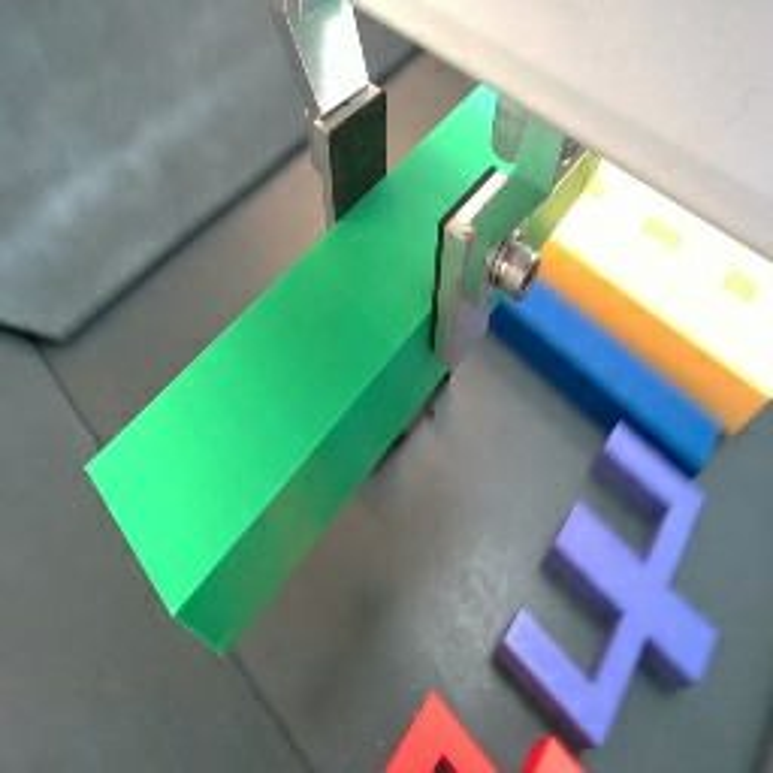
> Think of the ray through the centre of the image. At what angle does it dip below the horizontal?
Around 58 deg.
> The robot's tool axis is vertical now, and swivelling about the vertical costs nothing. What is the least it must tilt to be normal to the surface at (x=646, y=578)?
Around 0 deg.
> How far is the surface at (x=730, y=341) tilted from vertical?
Around 90 deg.
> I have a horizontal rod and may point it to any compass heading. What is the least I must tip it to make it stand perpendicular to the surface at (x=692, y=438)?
Around 89 deg.
